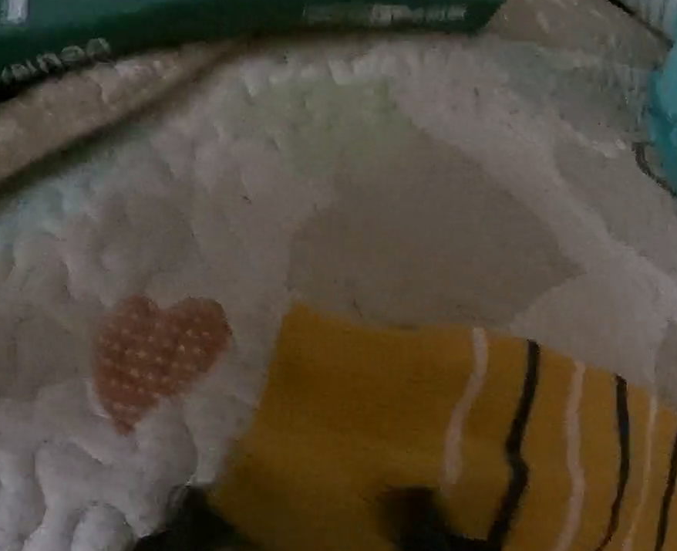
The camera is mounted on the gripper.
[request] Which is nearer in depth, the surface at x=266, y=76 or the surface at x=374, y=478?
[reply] The surface at x=374, y=478.
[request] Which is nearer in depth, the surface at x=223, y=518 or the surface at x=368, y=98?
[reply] The surface at x=223, y=518.
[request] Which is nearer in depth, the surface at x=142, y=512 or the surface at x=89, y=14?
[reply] The surface at x=142, y=512.
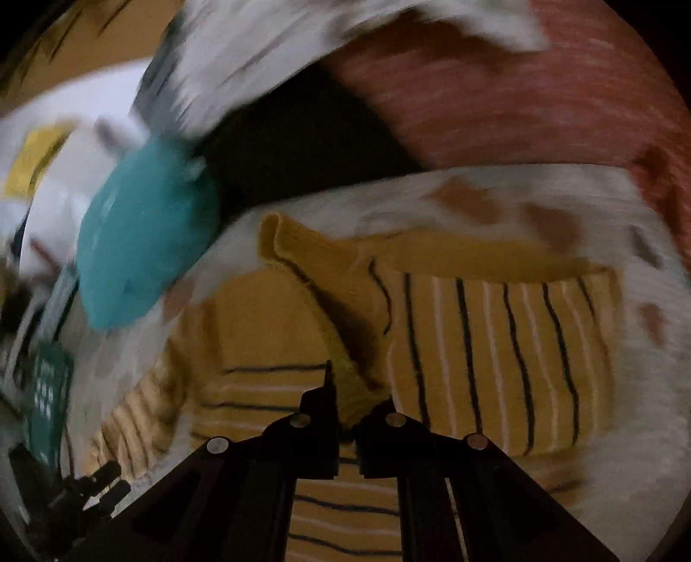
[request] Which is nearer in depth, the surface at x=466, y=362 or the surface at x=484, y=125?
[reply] The surface at x=466, y=362.
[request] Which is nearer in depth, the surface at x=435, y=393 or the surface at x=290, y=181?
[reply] The surface at x=435, y=393.
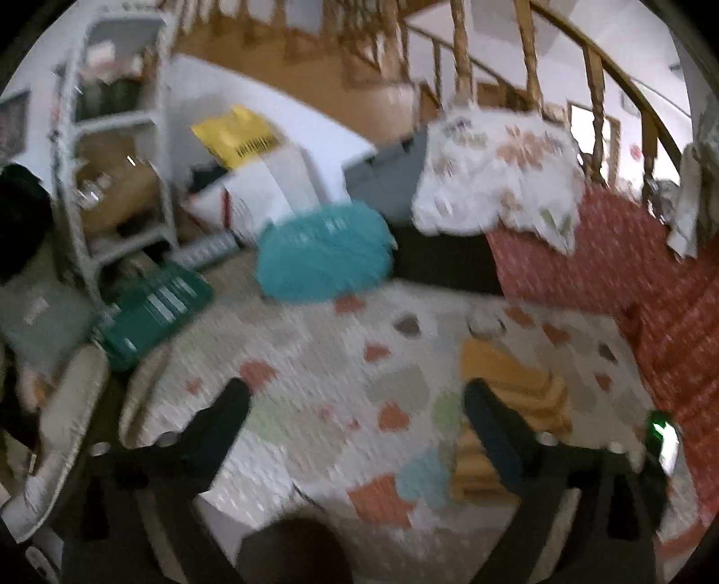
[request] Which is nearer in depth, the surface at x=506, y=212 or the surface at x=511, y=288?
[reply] The surface at x=506, y=212.
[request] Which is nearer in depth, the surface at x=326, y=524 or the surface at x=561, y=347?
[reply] The surface at x=326, y=524.
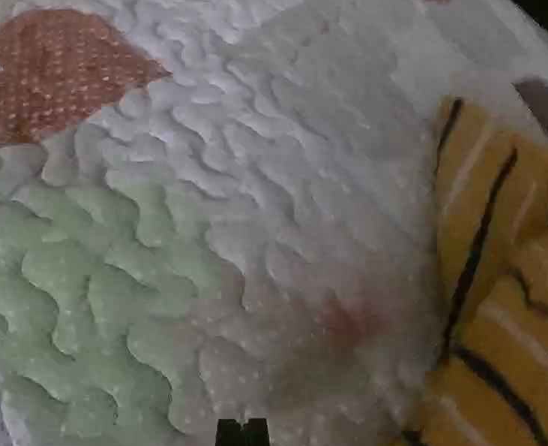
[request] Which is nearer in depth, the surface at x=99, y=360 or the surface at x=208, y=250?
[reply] The surface at x=99, y=360.
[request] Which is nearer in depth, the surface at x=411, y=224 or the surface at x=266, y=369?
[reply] The surface at x=266, y=369.
